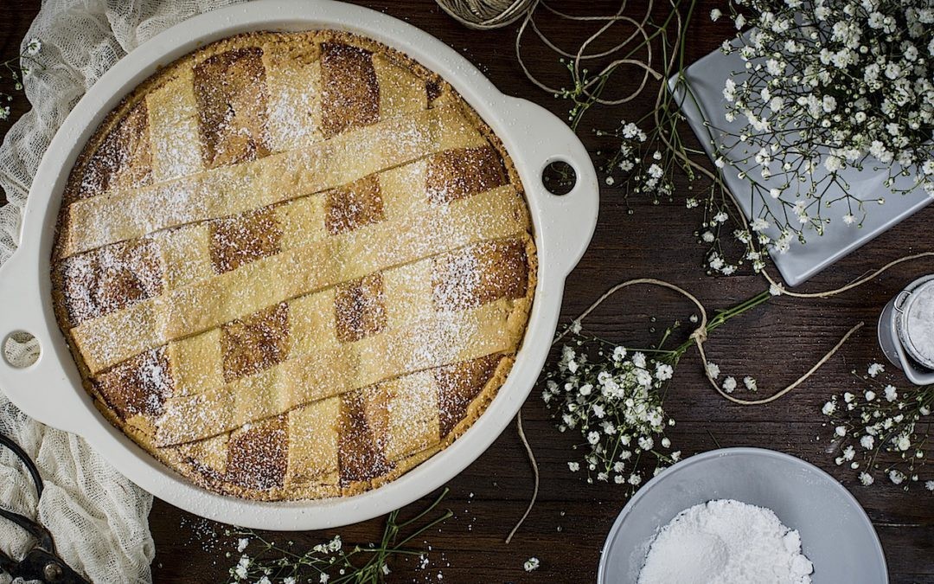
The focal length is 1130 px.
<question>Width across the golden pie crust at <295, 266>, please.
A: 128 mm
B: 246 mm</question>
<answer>B</answer>
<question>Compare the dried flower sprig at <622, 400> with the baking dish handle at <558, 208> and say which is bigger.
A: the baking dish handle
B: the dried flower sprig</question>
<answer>B</answer>
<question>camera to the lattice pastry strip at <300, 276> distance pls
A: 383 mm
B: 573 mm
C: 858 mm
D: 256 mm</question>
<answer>B</answer>
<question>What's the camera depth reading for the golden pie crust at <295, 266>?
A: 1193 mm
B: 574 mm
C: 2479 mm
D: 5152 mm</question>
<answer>B</answer>
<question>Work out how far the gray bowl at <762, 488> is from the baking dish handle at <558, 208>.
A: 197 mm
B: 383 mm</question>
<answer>A</answer>
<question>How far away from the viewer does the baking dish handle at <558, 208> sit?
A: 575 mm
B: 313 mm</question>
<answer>A</answer>
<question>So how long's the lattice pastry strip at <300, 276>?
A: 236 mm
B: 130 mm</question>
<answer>A</answer>
